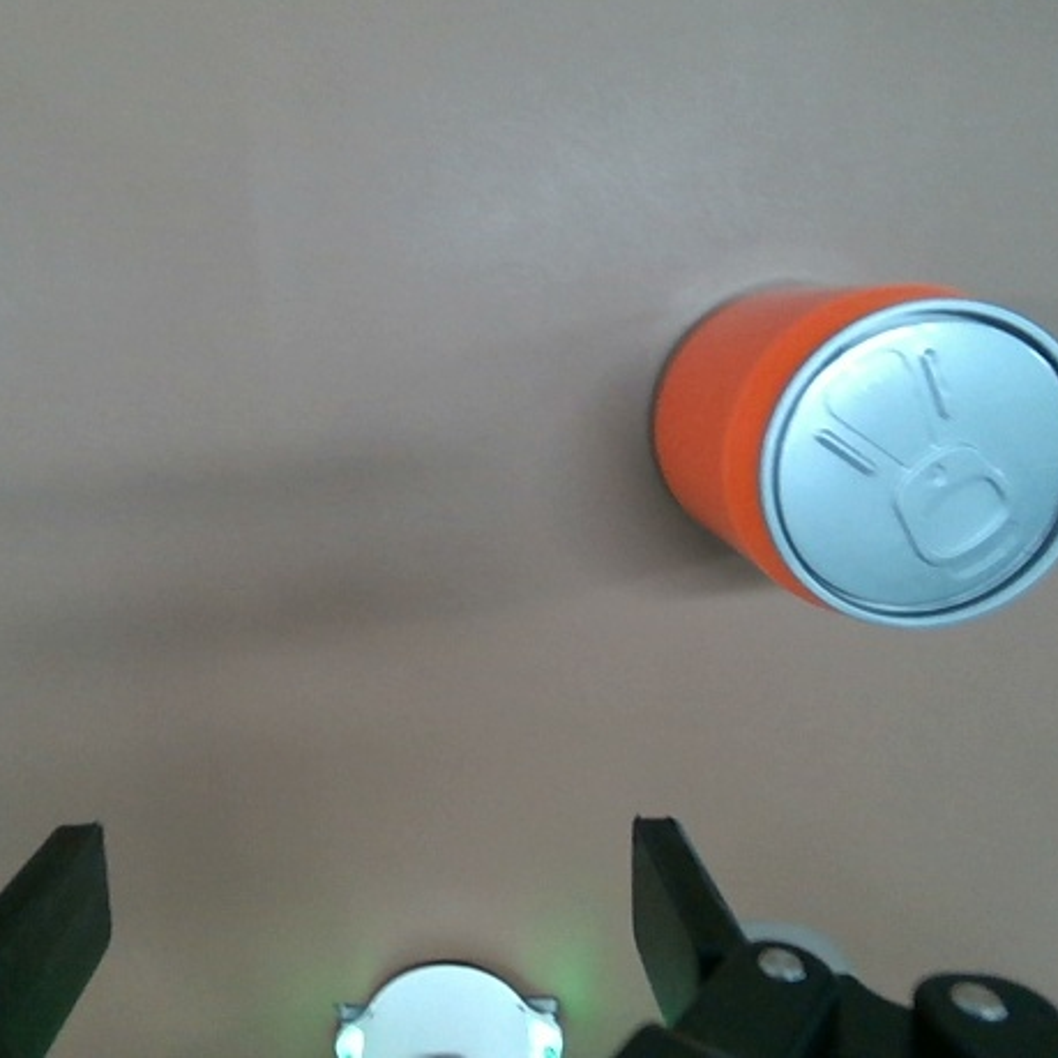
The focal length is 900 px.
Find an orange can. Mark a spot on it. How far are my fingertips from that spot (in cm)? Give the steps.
Where the fingertips would meet: pixel (371, 833), depth ≈ 16.4 cm
Orange can: pixel (888, 446), depth ≈ 42.6 cm
Forward = object depth - fingertip depth = 42.6 - 16.4 = 26.2 cm
Right of the fingertips ≈ 23.1 cm
Down from the fingertips ≈ -9.0 cm
Total distance = sqrt(forward^2 + right^2 + down^2) = sqrt(26.2^2 + 23.1^2 + (-9.0)^2) = 36.1 cm
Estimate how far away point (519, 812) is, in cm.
69.7
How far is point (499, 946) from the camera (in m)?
0.725
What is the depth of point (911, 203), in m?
0.590
